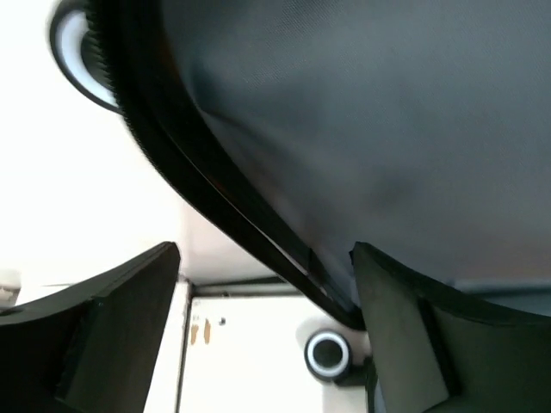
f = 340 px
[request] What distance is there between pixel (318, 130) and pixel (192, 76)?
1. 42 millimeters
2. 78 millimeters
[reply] 1.
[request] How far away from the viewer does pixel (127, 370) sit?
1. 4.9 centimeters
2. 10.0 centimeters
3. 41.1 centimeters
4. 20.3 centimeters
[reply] 2.
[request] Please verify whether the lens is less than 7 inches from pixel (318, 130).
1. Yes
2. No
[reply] 1.
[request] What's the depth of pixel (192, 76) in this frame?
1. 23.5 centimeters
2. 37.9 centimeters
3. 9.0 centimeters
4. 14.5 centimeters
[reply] 3.
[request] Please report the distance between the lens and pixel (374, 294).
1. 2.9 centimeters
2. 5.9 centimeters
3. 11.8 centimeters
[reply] 3.
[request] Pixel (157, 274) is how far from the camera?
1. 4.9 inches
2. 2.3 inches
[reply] 1.
